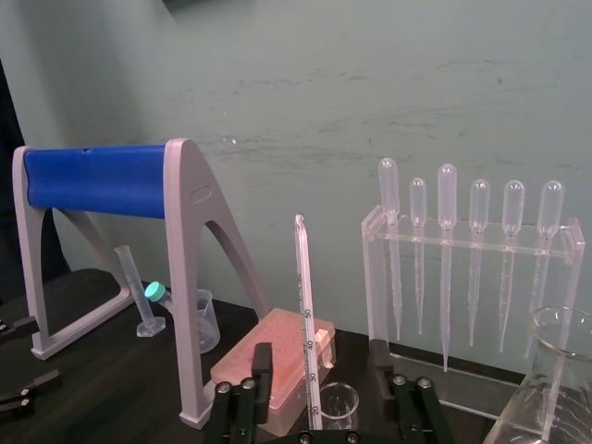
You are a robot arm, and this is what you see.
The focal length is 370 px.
Input: I'm trying to figure out if the surface at <103, 22> or the surface at <77, 112> is closer to the camera. Which?
Output: the surface at <103, 22>
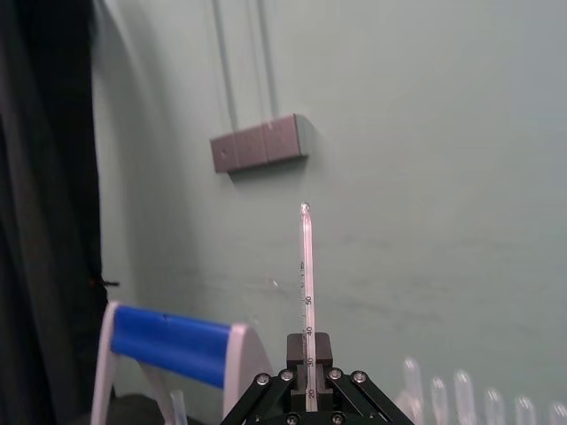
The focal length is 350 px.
Input: I'm trying to figure out if the surface at <396, 106> or the surface at <295, 114> is closer to the camera. Which?
Output: the surface at <396, 106>
